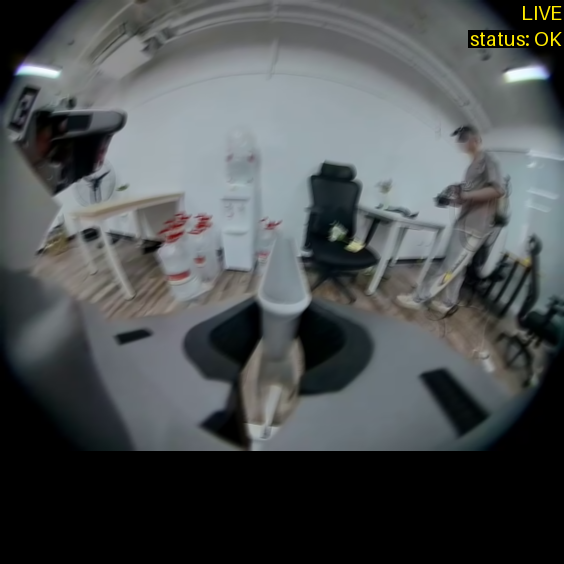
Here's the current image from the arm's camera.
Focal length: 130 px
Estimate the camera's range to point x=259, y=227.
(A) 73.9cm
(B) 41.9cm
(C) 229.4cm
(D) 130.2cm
D

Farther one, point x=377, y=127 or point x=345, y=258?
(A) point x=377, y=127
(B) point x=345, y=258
A

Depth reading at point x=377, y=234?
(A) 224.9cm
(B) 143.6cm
B

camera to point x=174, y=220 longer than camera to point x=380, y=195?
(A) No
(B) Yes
A

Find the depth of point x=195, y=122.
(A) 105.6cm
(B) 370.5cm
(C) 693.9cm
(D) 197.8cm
A

